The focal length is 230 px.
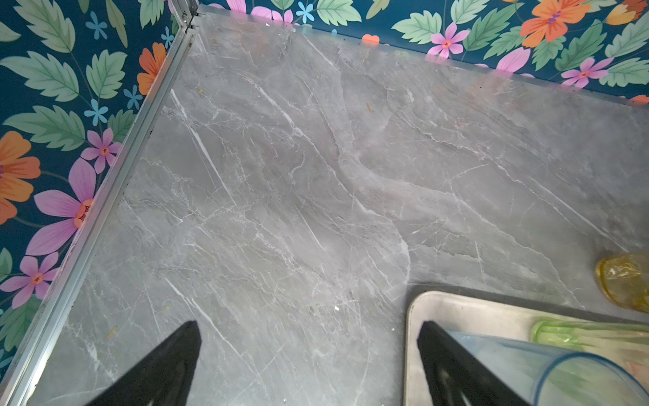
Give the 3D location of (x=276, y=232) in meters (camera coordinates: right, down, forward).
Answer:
(-0.045, 0.034, 0.296)

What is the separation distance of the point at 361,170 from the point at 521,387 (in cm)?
24.9

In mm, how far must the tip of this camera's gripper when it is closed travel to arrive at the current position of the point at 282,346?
195

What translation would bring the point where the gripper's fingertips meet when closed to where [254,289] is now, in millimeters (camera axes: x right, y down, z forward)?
(-68, 44, 181)

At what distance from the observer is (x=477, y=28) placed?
1.227ft

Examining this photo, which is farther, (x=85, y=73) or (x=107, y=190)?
(x=107, y=190)

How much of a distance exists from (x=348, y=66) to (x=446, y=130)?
18.7 cm

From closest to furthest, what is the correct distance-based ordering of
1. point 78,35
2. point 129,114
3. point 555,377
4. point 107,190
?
point 555,377, point 78,35, point 107,190, point 129,114

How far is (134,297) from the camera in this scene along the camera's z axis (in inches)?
10.43

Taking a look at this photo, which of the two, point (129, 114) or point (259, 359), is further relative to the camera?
point (129, 114)

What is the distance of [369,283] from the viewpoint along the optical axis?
28.4 cm

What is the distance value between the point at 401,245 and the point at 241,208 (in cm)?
21.6

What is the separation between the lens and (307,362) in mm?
256

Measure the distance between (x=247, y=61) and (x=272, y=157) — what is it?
0.17 metres

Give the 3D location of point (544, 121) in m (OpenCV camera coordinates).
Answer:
(0.383, -0.129, 0.372)

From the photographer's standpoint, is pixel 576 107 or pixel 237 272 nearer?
pixel 237 272

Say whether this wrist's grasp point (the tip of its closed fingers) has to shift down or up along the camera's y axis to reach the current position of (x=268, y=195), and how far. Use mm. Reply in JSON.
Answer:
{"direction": "up", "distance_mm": 64}

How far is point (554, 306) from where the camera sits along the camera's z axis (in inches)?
11.35

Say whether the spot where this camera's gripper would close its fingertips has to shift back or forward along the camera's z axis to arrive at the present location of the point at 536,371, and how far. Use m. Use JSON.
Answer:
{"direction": "forward", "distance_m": 0.046}

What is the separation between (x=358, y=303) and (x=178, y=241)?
0.770ft

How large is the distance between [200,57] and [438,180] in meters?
0.41

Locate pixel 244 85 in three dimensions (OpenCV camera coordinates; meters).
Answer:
(-0.105, -0.177, 0.359)

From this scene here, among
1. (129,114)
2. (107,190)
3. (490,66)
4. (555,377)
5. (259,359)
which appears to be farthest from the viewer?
(490,66)

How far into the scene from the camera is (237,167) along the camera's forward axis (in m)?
0.32

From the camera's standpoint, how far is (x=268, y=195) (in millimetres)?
310

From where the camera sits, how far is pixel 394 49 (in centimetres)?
40.6

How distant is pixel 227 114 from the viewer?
343 mm
